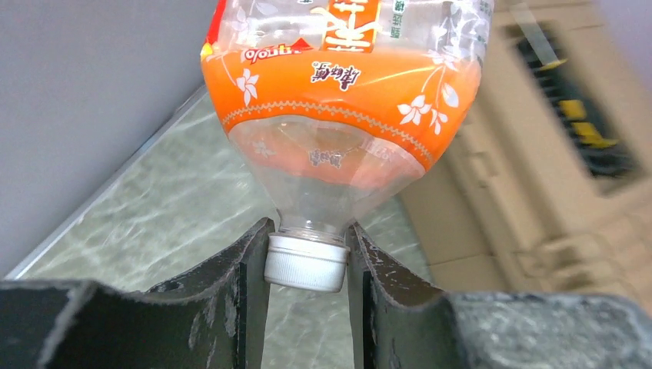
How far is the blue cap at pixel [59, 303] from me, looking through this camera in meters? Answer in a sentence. No blue cap in view, so I can't say.
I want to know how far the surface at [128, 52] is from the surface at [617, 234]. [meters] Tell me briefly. 0.422 metres or so.
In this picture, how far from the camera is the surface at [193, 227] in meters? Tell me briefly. 0.365 metres or so.
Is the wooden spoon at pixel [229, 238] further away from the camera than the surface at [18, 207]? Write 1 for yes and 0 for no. No wooden spoon in view, so I can't say.
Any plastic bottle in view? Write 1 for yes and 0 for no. 1
